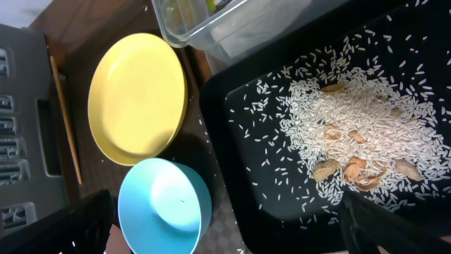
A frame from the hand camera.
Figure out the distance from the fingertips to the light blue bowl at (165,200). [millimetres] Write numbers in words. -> two hundred twenty-six millimetres
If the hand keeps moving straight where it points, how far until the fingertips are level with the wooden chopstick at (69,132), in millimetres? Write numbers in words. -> two hundred seventy-eight millimetres
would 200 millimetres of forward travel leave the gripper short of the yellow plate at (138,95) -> yes
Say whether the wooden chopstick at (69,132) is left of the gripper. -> yes
